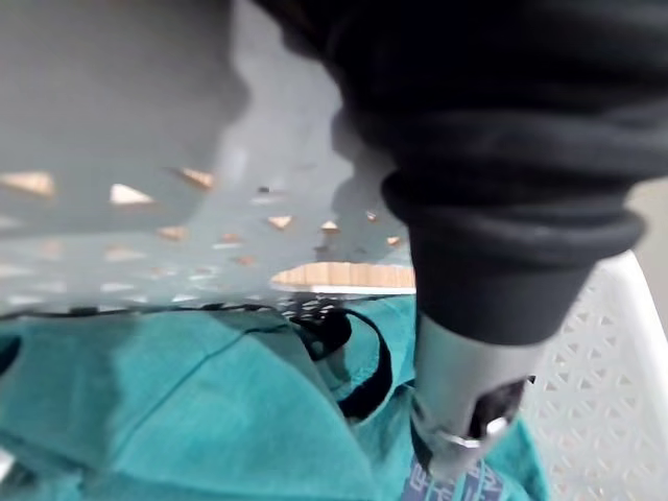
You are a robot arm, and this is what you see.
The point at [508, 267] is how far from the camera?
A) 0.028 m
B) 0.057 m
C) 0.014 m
B
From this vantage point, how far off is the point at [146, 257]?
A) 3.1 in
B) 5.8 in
A
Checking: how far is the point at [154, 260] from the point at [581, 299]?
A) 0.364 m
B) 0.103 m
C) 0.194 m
C
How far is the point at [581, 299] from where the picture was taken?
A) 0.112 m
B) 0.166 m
B
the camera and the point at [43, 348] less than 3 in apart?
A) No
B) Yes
A
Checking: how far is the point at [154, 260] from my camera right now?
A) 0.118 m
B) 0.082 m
B
